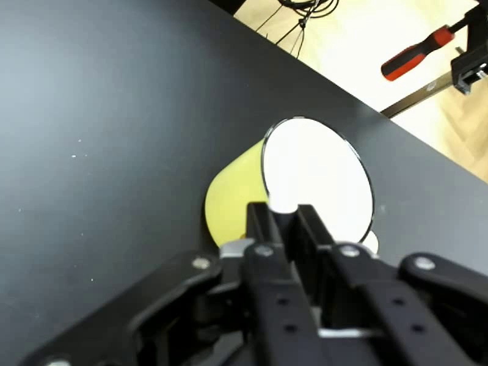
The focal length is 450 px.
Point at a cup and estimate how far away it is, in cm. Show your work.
Pixel: (237, 197)
Opposite edges: (210, 182), (369, 178)
Span in the image = √((369 - 210)² + (182 - 178)²) = 159 px
Actual span ≈ 11.6 cm
Depth = focal length × actual span / span in the image = 450 × 11.6 / 159 = 32.8 cm
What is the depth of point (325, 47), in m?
1.765
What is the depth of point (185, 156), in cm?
35.2
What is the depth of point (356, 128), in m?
0.470
